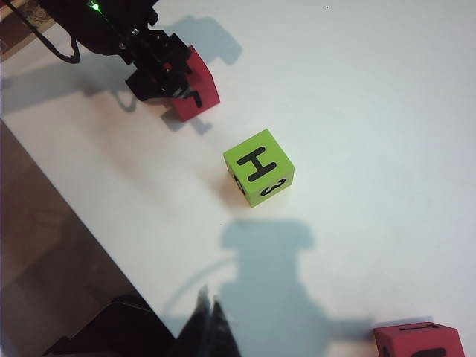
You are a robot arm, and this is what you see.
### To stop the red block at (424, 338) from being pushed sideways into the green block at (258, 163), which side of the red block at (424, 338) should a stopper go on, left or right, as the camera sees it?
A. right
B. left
B

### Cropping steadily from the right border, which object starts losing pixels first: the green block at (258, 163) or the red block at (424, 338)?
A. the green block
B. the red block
B

